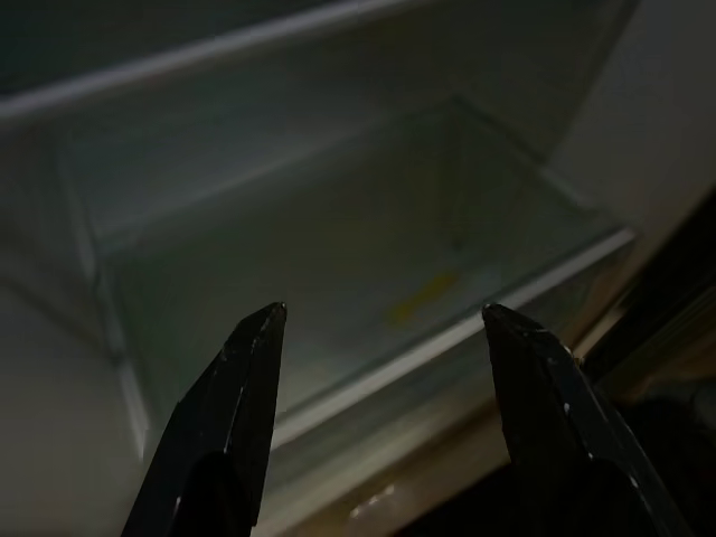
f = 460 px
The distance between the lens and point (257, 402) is 0.082m.
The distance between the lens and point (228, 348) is 0.084m.
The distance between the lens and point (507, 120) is 0.475m.
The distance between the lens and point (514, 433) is 0.088m.
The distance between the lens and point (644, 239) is 0.419m.
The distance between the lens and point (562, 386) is 0.074m.
